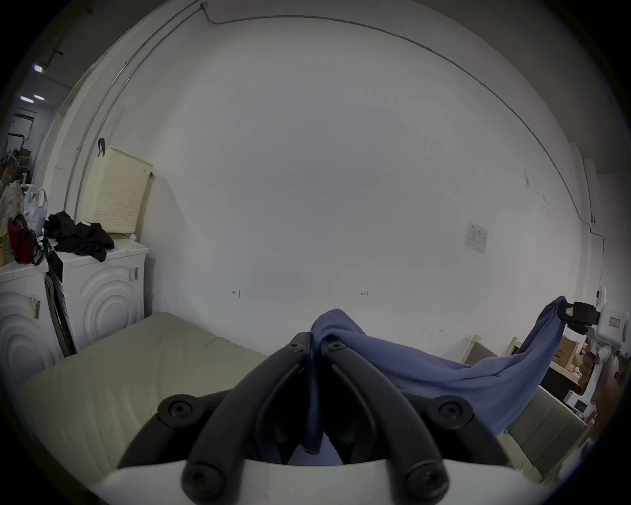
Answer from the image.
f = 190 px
Point (457, 293) to point (179, 275), how far? Tell me briefly. Answer: Measured in 3D, the distance from point (457, 293) to point (179, 275) is 1718 millimeters.
Please tell me the depth of point (211, 252) as seen from the camera. Tell me briefly. Answer: Looking through the camera, point (211, 252) is about 914 millimeters away.
Let me know the depth of point (367, 146). Tell me briefly. Answer: Point (367, 146) is at a depth of 879 millimeters.
What's the depth to point (297, 104)? Tell me briefly. Answer: From where the picture was taken, point (297, 104) is about 854 millimeters away.
Between point (224, 338) and point (367, 146), what's the distance? Tell me briefly. Answer: Taking depth into account, point (224, 338) and point (367, 146) are 1350 millimeters apart.
